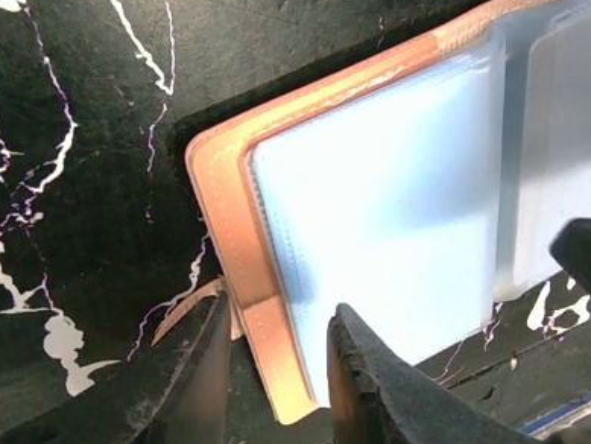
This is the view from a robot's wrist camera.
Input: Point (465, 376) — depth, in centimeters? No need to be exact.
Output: 25
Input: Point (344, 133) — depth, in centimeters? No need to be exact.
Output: 14
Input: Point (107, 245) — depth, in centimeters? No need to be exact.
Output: 13
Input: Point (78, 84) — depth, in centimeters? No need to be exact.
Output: 11
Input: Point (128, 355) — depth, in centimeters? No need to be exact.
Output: 16
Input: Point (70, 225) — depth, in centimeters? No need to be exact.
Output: 13
